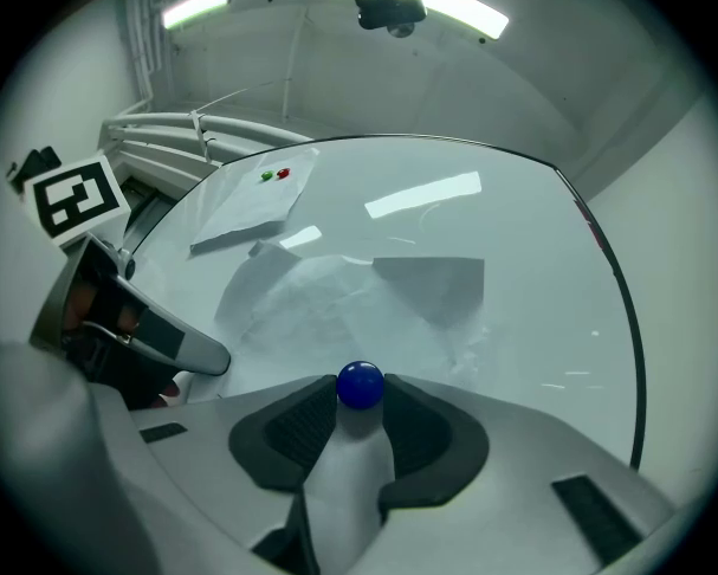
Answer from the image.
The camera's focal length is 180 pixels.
The z-distance from the camera to pixel 486,273 is 13.1 cm.
The direct distance between pixel 314,419 and the sheet at 341,301 works out to 8.2 cm.
The sheet at 341,301 appears at a camera distance of 13.6 cm.
The estimated distance from pixel 305,221 to pixel 228,328 is 14.5 cm.
Pixel 228,328 sits 13.6 cm from the camera.
Between pixel 305,221 and pixel 340,318, the lens is nearest to pixel 340,318.
From the viewpoint of this photo, pixel 314,419 is 7.9 cm away.
